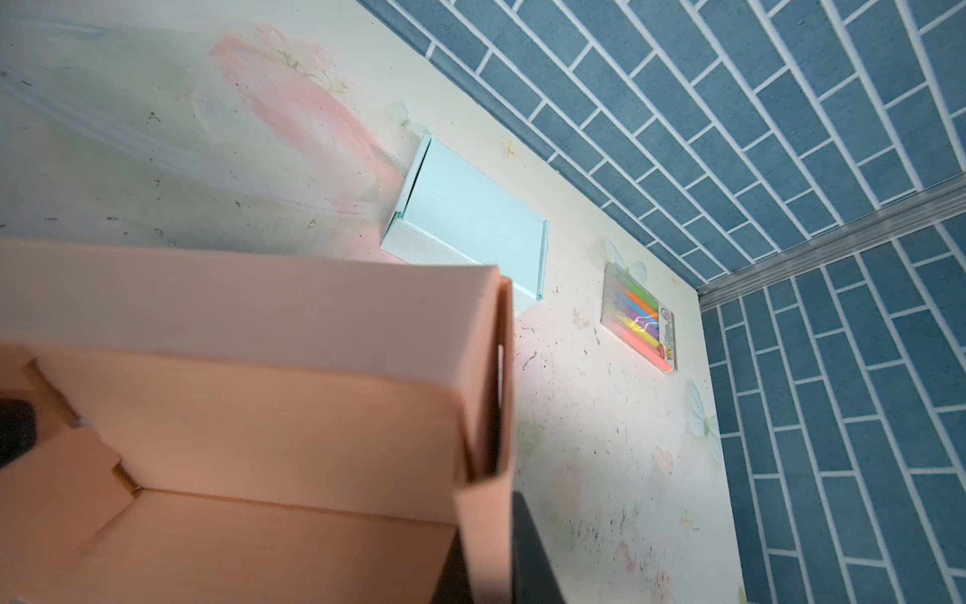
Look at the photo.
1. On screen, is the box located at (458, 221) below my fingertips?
No
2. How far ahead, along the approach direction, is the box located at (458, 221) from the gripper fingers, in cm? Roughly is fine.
25 cm
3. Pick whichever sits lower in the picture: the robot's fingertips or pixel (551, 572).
Pixel (551, 572)
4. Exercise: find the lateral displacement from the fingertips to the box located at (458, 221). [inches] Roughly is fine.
Left: 1 in
